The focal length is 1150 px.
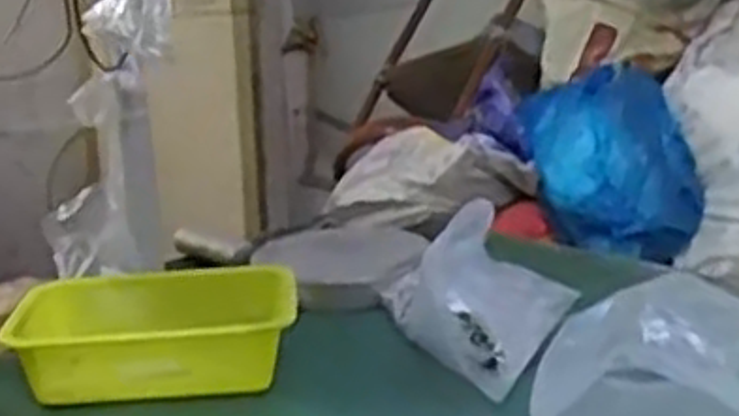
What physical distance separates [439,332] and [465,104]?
3.893 feet

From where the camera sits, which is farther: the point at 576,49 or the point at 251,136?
the point at 251,136

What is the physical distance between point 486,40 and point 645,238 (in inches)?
22.63

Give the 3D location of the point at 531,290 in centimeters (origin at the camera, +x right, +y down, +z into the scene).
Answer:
(16.2, 8.3, 118.1)

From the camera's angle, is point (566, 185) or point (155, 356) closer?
point (155, 356)

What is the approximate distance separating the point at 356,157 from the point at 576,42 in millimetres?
477

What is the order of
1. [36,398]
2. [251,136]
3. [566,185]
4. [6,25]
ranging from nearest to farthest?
[36,398] → [566,185] → [6,25] → [251,136]

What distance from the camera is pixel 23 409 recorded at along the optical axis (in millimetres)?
1017

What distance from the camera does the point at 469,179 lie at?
6.676ft

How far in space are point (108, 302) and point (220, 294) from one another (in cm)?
11.3

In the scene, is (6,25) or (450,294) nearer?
(450,294)

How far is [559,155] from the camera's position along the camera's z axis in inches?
77.42

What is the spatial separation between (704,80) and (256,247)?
1.022 metres

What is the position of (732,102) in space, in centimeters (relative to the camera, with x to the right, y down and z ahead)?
(61.1, -17.9, 199.8)

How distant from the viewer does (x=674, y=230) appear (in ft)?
6.479

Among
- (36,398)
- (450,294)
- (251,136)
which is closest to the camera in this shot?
(36,398)

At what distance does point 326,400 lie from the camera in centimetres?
102.1

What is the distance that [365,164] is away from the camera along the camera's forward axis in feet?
7.142

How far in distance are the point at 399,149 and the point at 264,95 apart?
913 millimetres

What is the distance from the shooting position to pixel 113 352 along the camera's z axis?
102.5 centimetres

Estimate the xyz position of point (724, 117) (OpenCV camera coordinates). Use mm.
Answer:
(600, -154, 2004)

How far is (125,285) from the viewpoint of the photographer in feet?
3.712

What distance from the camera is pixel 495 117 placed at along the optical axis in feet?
6.723
